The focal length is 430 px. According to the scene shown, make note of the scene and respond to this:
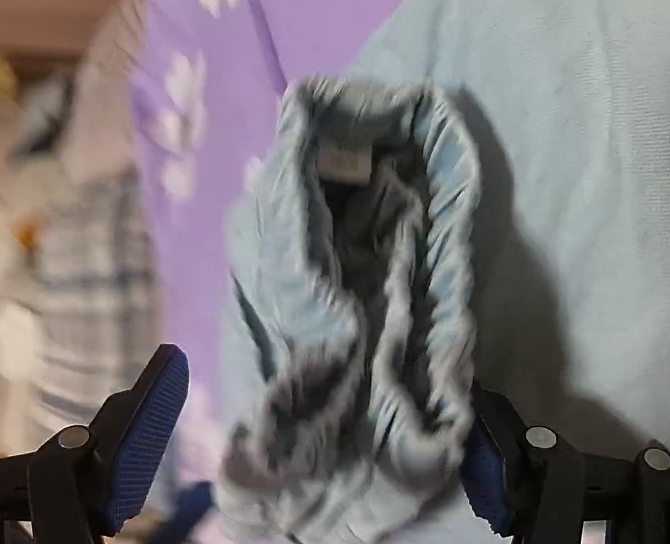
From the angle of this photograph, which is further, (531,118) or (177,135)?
(177,135)

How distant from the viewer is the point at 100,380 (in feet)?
2.436

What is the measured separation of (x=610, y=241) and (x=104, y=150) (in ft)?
3.208

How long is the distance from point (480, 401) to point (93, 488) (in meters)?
0.086

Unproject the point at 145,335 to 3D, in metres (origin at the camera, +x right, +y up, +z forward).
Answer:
(-0.361, -0.127, 0.772)

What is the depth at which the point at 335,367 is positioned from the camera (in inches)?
4.04

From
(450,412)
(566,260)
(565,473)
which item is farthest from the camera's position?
(566,260)

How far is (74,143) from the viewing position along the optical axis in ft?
2.930

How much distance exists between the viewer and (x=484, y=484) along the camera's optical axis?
83mm

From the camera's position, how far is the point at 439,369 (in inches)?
3.79

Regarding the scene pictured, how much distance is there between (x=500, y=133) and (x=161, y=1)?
61.9 centimetres

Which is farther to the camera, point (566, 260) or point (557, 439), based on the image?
point (566, 260)

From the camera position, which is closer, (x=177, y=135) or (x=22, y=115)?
(x=177, y=135)

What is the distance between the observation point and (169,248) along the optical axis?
71.5 cm

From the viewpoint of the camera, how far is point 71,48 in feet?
3.916

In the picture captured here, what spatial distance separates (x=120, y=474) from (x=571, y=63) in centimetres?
15.2

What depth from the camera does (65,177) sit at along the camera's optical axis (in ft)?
3.052

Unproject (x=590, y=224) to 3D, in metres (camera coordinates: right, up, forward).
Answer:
(0.072, 0.012, 0.106)

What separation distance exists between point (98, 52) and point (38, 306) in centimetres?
66.0

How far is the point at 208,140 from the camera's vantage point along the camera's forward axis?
0.502 m

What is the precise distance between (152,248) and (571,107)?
2.740ft

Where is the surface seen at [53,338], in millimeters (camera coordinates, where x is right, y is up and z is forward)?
(-599, -154, 787)

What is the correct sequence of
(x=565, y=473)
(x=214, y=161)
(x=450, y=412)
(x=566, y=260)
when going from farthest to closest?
(x=214, y=161), (x=566, y=260), (x=450, y=412), (x=565, y=473)
